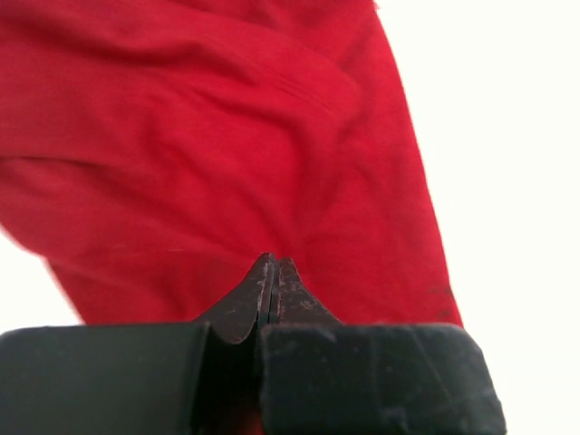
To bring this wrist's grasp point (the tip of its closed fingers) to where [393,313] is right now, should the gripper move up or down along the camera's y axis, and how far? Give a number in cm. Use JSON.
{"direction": "down", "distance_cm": 3.4}

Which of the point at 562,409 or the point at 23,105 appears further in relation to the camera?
the point at 562,409

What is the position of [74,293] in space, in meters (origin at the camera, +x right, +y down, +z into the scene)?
(-0.112, 0.036, 0.180)

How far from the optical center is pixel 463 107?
0.712ft

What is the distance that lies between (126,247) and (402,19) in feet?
0.682

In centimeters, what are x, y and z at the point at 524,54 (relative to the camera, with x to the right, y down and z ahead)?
(14.7, -10.6, 22.2)

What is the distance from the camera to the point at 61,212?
17.4 centimetres

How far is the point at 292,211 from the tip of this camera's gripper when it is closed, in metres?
0.048

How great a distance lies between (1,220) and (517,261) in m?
0.288

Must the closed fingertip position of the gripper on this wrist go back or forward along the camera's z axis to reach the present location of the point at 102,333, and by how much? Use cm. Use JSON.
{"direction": "back", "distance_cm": 11.6}

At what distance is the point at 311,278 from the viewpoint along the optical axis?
192mm

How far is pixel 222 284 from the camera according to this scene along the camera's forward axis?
0.181m

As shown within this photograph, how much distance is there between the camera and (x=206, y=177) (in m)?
0.185

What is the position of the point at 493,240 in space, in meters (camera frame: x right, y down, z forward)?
(0.123, 0.011, 0.216)

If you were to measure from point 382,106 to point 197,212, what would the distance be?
4.76 inches

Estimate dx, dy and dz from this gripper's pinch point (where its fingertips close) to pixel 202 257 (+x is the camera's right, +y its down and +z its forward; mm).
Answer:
(-40, 2, 32)

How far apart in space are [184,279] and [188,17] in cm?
14.0

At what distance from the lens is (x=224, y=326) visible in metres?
0.076

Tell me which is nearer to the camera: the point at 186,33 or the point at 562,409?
the point at 186,33

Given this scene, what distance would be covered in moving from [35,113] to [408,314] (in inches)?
8.77

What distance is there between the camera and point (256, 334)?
7.0 cm

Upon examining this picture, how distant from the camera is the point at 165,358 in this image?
32 millimetres

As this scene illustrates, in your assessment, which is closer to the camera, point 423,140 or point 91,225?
point 91,225

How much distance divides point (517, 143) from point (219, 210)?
0.187 metres

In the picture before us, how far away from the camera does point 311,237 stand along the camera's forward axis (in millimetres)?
194
